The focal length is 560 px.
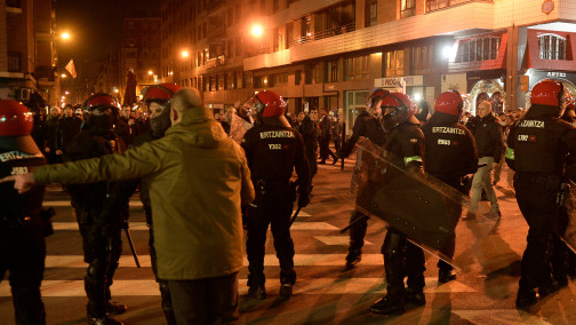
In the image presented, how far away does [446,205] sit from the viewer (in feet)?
17.1

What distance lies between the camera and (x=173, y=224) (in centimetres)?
317

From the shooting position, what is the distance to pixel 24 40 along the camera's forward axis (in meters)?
34.0

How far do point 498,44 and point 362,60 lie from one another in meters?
10.3

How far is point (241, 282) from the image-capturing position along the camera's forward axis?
6.17 meters

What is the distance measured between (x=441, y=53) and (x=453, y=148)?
76.6 ft

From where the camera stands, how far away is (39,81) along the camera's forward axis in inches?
1658

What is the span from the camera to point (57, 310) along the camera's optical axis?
532 cm

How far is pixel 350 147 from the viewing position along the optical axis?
7506 millimetres

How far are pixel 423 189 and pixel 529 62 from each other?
2111 cm

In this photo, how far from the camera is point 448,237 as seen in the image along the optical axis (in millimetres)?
5227

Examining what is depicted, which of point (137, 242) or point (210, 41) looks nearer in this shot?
point (137, 242)

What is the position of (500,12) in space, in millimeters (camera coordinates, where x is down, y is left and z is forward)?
(-6754, -9524, 24710)

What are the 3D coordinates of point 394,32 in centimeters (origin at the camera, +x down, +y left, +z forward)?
(-686, -566, 2935)

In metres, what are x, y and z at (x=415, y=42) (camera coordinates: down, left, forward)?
(-6.30, -6.72, 29.20)

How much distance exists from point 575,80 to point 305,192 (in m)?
24.2

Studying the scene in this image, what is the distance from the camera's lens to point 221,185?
10.5ft

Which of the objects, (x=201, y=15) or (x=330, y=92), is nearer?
(x=330, y=92)

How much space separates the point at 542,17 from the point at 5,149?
78.1ft

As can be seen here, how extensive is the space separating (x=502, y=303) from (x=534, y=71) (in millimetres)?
21571

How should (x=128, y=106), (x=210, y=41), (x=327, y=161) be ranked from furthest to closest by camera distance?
1. (x=210, y=41)
2. (x=327, y=161)
3. (x=128, y=106)

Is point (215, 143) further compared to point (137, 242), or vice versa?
point (137, 242)

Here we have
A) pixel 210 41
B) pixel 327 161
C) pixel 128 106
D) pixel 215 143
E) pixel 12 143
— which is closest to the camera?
pixel 215 143
